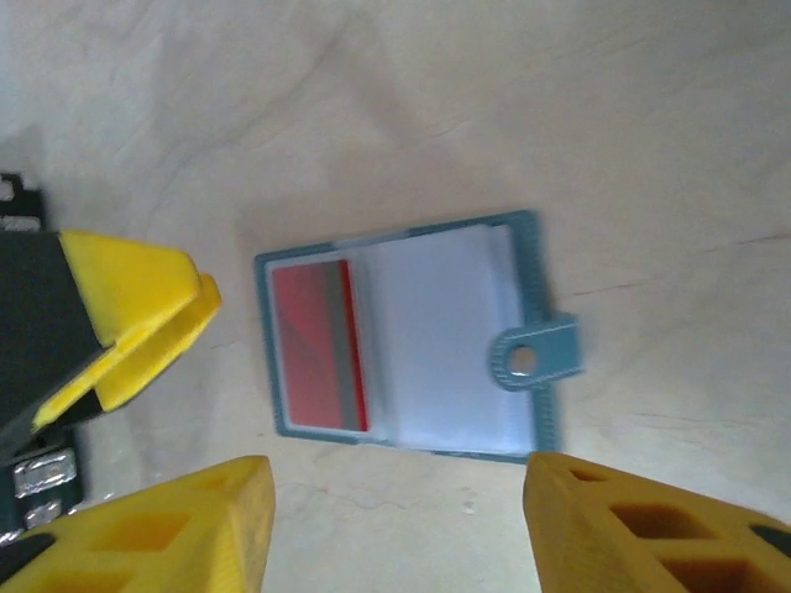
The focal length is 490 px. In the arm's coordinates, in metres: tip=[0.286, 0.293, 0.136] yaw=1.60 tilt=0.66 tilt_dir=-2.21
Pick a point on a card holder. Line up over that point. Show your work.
Card holder: at (418, 339)
Where the gripper would land: (524, 388)
Gap right in the image ≈ -0.056 m
Gap up in the image ≈ 0.009 m
Image right, in the arm's axes = (cos(yaw), sin(yaw)) = (cos(1.60), sin(1.60)) = (-0.029, 1.000)
Image up, in the arm's axes = (-sin(yaw), cos(yaw)) = (-1.000, -0.029)
Move = gap right × image right + gap up × image up = -0.056 × (-0.029, 1.000) + 0.009 × (-1.000, -0.029) = (-0.007, -0.056) m
Target = tip + move = (0.286, 0.293) + (-0.007, -0.056) = (0.279, 0.237) m
Length of the move = √((-0.007)² + (-0.056)²) = 0.056 m
Lined up to begin with (within 0.02 m)? 0.056 ≥ 0.02, so no
